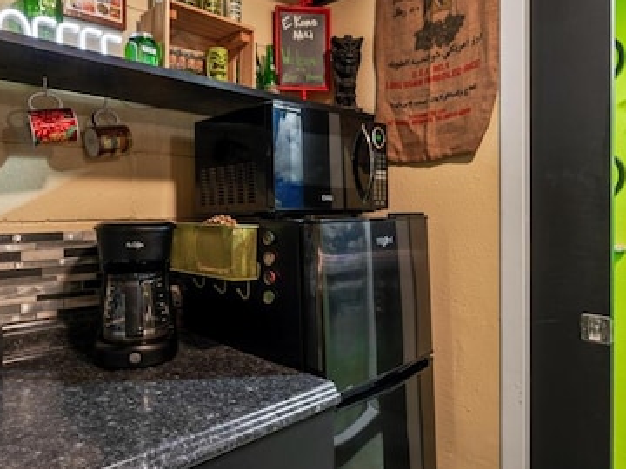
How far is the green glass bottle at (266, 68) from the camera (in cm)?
151.6
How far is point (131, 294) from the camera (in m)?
1.00
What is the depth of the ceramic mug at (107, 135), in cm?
121.4
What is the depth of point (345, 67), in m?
1.56
